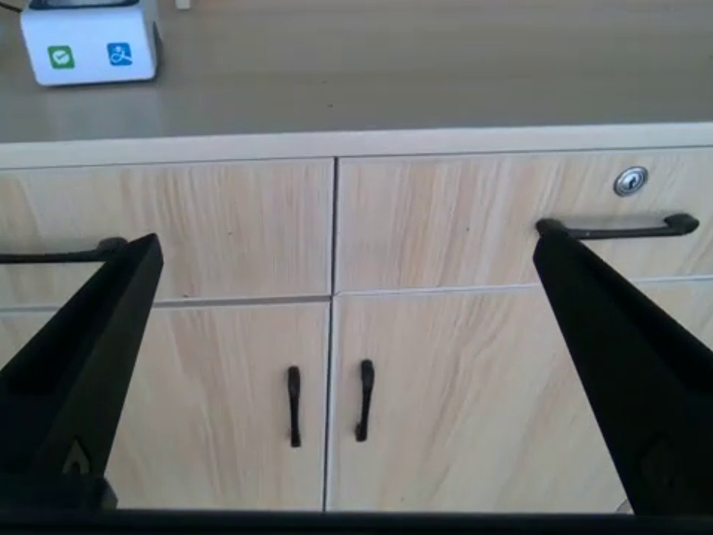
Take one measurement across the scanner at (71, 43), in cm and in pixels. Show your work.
Actual size ≈ 10.2 cm
Edges: (24, 43), (159, 43)
Size in the image = 159 - 24 = 135 px
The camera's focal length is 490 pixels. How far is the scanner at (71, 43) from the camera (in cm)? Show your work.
Depth = focal length × actual size / size in the image = 490 × 10.2 / 135 = 37.0 cm
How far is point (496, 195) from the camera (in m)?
0.376
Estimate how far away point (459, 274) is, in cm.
42.6
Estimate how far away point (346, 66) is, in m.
0.441
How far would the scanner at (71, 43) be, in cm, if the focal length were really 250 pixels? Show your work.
Depth = focal length × actual size / size in the image = 250 × 10.2 / 135 = 18.9 cm
